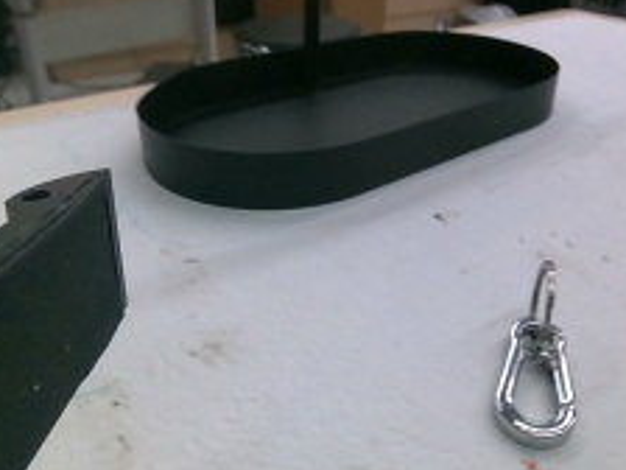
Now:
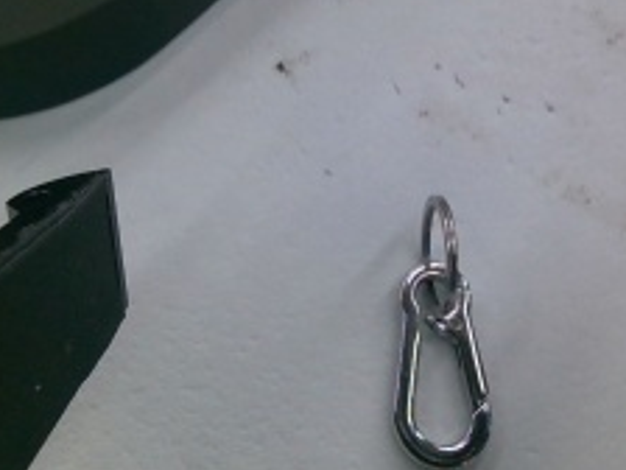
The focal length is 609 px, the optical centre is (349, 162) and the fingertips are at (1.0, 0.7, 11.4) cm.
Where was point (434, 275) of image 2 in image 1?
[536, 325]
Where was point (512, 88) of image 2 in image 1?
[611, 254]
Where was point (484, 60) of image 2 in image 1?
[590, 237]
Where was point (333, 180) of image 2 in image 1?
[467, 276]
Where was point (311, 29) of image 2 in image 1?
[462, 202]
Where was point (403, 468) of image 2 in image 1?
[499, 438]
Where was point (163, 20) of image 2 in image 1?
[363, 176]
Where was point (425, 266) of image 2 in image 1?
[530, 326]
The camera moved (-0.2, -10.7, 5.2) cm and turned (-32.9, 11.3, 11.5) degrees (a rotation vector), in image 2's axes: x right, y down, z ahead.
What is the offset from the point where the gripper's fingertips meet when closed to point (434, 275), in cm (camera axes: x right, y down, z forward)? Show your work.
Match in image 1: (536, 325)
Lens distortion: small
With the camera's turn undone = (536, 325) rotated by (32.9, -11.3, -11.5) degrees = (404, -62)
Shift in y = -62 - 275 = -337 px
Pixels from centre = -62 - 162 = -224 px
Depth = (focal length * move down - pixels from centre * move ahead) / shift = (609 * (-10.7) - (-224) * 5.2) / (-337) = (-6516.3 - (-1164.8)) / (-337) = -5351.5 / (-337) = 15.9 cm
Right of the camera = (x - centre x) * depth / focal length = (434 - 349) * 15.9 / 609 = 2.2 cm
Down from the camera = (y - centre y) * depth / focal length = (275 - 162) * 15.9 / 609 = 3.0 cm
From the fingertips = (right, down, depth) - fingertips = (2.2, 3.0, 15.9) - (1.0, 0.7, 11.4) = (1.2, 2.3, 4.5) cm
Is that point where the fingertips would close? no
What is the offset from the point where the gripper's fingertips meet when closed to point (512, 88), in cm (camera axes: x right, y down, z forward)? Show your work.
Match in image 1: (611, 254)
Lens distortion: small
With the camera's turn undone = (611, 254) rotated by (32.9, -11.3, -11.5) degrees = (472, -153)
Shift in y = -153 - 88 = -241 px
Pixels from centre = -153 - 162 = -315 px
Depth = (focal length * move down - pixels from centre * move ahead) / shift = (609 * (-10.7) - (-315) * 5.2) / (-241) = (-6516.3 - (-1638)) / (-241) = -4878.3 / (-241) = 20.2 cm
Right of the camera = (x - centre x) * depth / focal length = (512 - 349) * 20.2 / 609 = 5.4 cm
Down from the camera = (y - centre y) * depth / focal length = (88 - 162) * 20.2 / 609 = -2.5 cm
From the fingertips = (right, down, depth) - fingertips = (5.4, -2.5, 20.2) - (1.0, 0.7, 11.4) = (4.4, -3.2, 8.8) cm
Is that point where the fingertips would close? no
